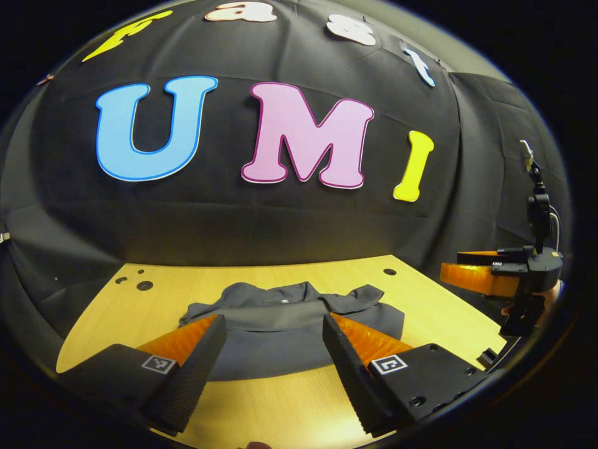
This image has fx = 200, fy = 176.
1. What's the depth to the point at column 276, row 296, in millimetres?
It's roughly 480 mm from the lens.
2. how far apart the point at column 349, row 163 and the dark grey garment at pixel column 275, row 343
(Unit: millimetres)
About 540 mm apart.
3. depth of the dark grey garment at pixel column 275, row 343
(Unit: millimetres)
That's 312 mm.
